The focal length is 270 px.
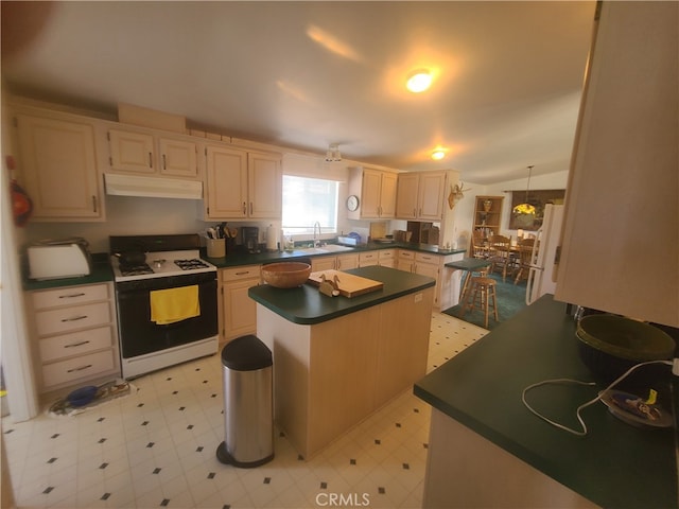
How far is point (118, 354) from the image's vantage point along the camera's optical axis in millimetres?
2279

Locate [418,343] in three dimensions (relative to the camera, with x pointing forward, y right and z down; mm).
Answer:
(2311, 680, 762)

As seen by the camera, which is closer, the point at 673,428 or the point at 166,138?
the point at 673,428

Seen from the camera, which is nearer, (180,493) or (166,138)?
(180,493)

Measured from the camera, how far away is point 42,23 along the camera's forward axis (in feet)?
4.83

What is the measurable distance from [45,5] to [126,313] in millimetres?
1949

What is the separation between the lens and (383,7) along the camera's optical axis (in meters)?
1.48

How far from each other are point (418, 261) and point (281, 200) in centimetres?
226

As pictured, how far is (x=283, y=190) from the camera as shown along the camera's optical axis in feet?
12.7

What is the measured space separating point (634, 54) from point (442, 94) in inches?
84.3

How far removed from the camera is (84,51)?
167cm

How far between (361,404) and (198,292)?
1.73m

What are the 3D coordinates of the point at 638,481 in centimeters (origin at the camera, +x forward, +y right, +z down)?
(67, 75, 57)

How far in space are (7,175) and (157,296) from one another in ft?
3.88

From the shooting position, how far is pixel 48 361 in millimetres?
2023

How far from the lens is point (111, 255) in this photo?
8.35 feet

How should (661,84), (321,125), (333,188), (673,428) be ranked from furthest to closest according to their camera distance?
(333,188) > (321,125) > (673,428) > (661,84)

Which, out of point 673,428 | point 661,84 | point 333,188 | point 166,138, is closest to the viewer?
point 661,84

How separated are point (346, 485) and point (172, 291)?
1978 millimetres

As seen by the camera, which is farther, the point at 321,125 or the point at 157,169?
the point at 321,125

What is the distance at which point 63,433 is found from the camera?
1.78 m

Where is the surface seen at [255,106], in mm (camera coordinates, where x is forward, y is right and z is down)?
(2494, -784, -1375)

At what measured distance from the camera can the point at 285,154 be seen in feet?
12.1
